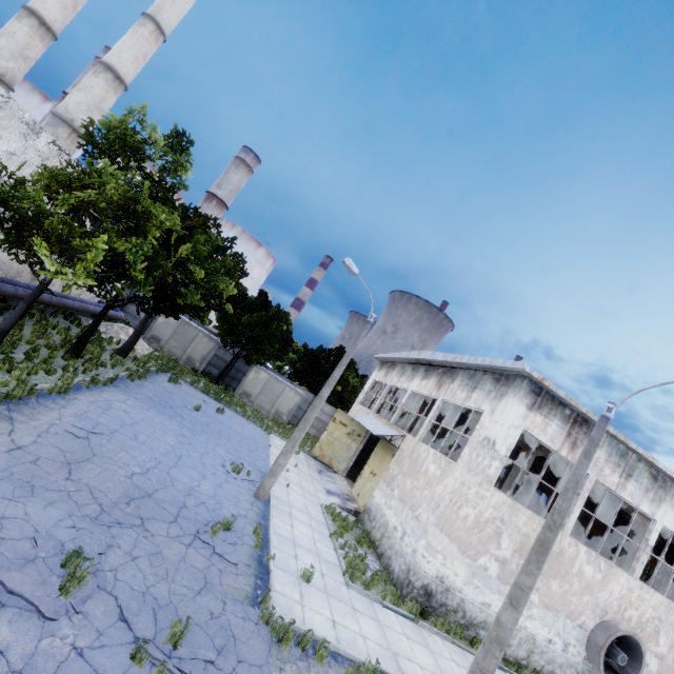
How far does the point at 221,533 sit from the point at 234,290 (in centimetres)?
1166

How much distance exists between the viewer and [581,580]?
1384 cm

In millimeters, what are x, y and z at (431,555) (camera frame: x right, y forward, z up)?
(3527, 12609, -8176)

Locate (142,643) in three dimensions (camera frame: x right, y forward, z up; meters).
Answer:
(-3.22, 5.59, -5.09)

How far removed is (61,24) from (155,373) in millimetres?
34097

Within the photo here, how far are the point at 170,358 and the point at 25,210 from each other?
18715mm

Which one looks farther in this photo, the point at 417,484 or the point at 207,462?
the point at 417,484

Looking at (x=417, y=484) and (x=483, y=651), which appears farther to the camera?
(x=417, y=484)

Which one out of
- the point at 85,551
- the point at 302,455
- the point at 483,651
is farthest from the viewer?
the point at 302,455

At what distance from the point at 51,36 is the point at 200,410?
37.0m

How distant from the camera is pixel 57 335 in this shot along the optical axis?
17.2m

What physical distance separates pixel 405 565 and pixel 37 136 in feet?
77.9

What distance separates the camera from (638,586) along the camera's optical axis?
47.2ft

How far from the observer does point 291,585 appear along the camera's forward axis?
952 centimetres

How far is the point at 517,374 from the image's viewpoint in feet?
46.5

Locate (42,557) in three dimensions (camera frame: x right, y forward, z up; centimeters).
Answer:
(-521, 596, -391)

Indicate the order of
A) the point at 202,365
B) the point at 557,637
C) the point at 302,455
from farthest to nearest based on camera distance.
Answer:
the point at 202,365 → the point at 302,455 → the point at 557,637

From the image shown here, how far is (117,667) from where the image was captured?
5082 mm

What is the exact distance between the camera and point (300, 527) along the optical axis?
43.9 ft

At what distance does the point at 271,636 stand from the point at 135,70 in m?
42.8

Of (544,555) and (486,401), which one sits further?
(486,401)

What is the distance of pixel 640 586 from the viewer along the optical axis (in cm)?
1439

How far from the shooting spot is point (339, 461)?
24.5 m
